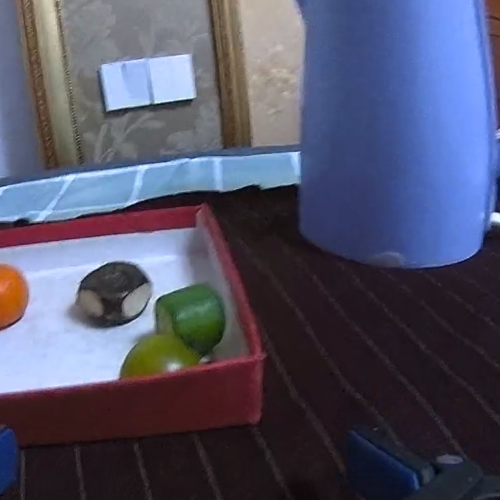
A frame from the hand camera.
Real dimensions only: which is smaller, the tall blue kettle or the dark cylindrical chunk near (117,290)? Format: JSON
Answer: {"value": "dark cylindrical chunk"}
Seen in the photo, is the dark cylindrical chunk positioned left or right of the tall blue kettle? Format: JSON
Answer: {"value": "left"}
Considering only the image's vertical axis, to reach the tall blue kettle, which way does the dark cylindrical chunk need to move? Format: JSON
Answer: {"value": "up"}
